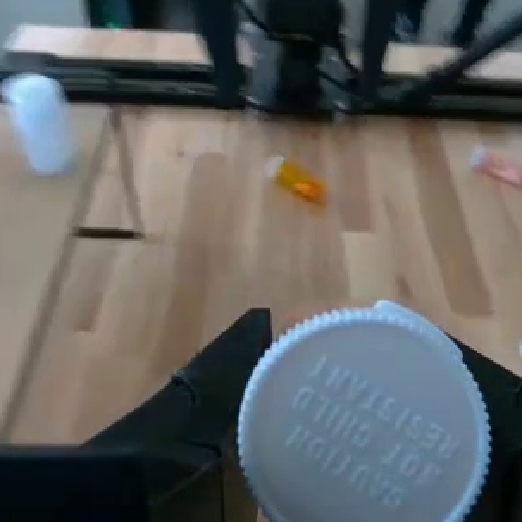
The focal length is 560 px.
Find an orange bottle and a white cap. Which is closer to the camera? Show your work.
Orange bottle: pixel (286, 173), depth ≈ 60.0 cm
White cap: pixel (362, 416), depth ≈ 6.1 cm
Comparison: 6.1 < 60.0
Answer: white cap
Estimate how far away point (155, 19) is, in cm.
228.3
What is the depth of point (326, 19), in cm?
62.0
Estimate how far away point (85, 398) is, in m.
0.435
